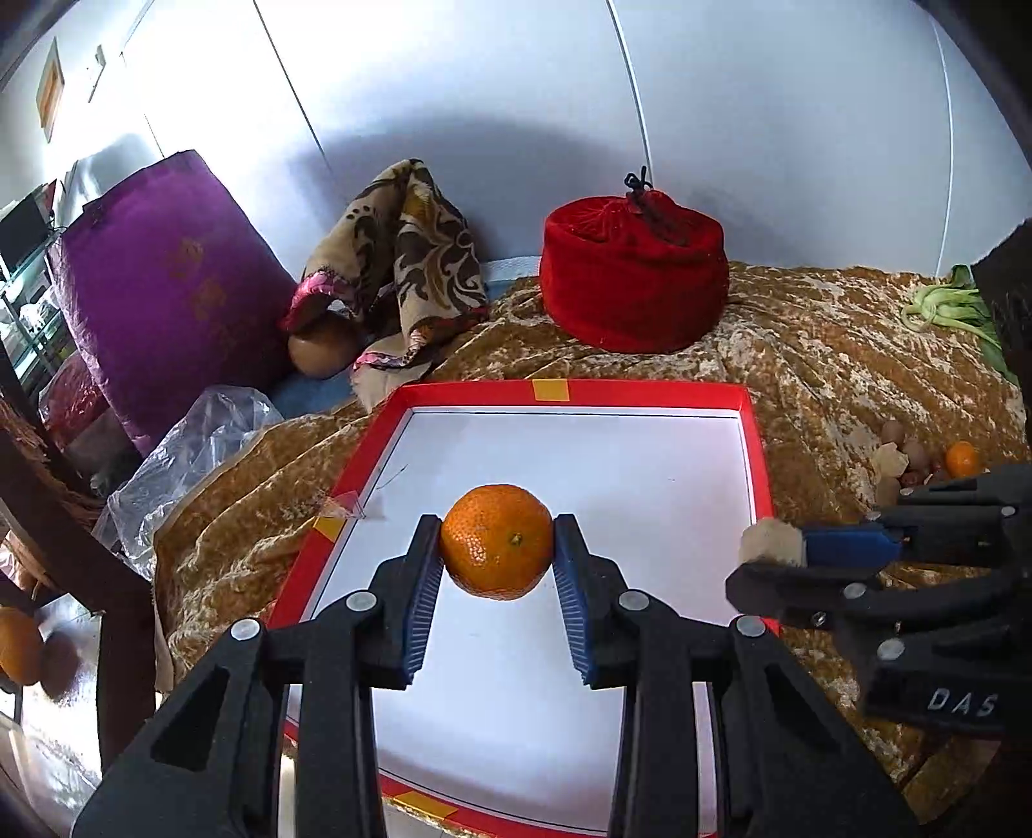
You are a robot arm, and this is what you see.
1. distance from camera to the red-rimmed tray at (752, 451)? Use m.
About 0.198 metres from the camera.
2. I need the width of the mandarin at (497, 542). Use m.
Somewhere near 0.033 metres.
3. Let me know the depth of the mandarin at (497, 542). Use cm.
About 10.3 centimetres.
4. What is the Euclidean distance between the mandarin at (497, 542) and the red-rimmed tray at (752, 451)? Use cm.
Roughly 17.8 centimetres in a straight line.
